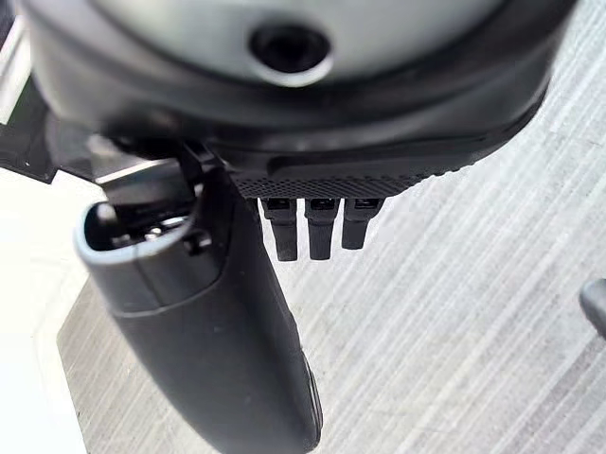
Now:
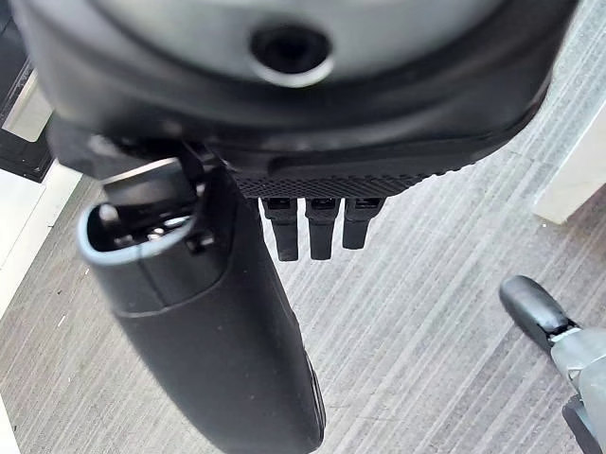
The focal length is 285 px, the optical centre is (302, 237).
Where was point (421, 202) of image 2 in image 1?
[485, 199]
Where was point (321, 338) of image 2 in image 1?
[373, 341]
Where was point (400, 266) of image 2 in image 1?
[460, 268]
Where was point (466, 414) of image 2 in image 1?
[539, 431]
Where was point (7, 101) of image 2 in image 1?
hidden
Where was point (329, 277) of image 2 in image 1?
[382, 278]
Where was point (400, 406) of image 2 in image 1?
[462, 418]
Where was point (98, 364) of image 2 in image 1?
hidden
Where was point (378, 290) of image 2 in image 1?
[435, 293]
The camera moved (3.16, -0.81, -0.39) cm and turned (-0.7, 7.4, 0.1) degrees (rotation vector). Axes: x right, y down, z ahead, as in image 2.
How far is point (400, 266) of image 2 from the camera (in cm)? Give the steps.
Same point in image 1: (460, 268)
Lens distortion: small
With the camera's turn undone = (460, 268) rotated by (0.7, -7.4, -0.1) degrees = (415, 263)
Parallax in x = 415 - 400 = 15 px
Pixels from centre = 415 - 302 = 113 px
Depth = (focal length * move right - pixels from centre * move ahead) / parallax = (285 * 3.16 - 113 * (-0.39)) / 15 = (900.6 - (-44.07)) / 15 = 944.67 / 15 = 63.0 cm
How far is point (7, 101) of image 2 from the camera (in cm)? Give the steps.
Same point in image 1: hidden, so can't triangulate
Depth by eye ~ 102.1 cm
